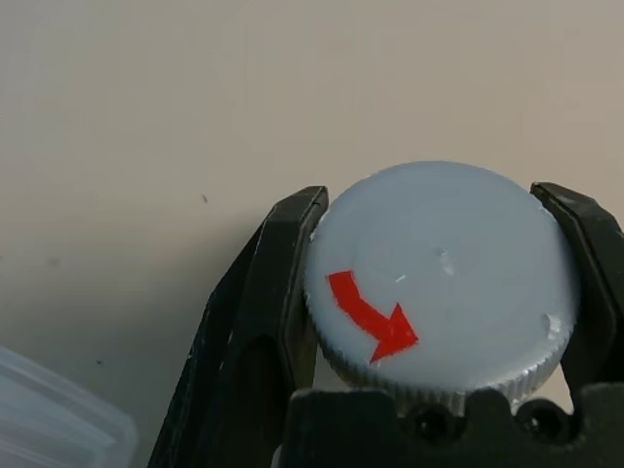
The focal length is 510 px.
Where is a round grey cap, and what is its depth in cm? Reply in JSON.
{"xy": [445, 276], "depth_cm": 9.1}
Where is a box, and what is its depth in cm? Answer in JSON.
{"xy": [35, 420], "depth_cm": 11.9}
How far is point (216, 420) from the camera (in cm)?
6.7
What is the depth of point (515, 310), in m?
0.088
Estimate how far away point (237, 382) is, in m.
0.073
